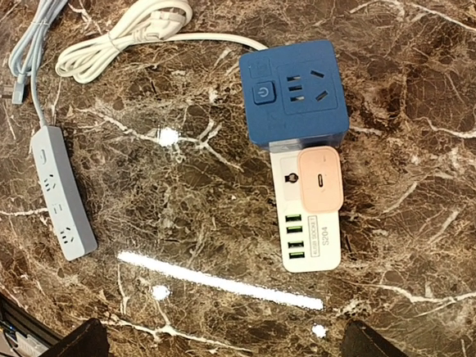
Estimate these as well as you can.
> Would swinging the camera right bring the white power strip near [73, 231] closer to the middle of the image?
no
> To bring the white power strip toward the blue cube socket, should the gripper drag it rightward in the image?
yes
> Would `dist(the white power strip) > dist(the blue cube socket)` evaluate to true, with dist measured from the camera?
yes
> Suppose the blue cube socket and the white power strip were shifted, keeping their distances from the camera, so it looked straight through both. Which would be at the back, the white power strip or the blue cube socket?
the white power strip
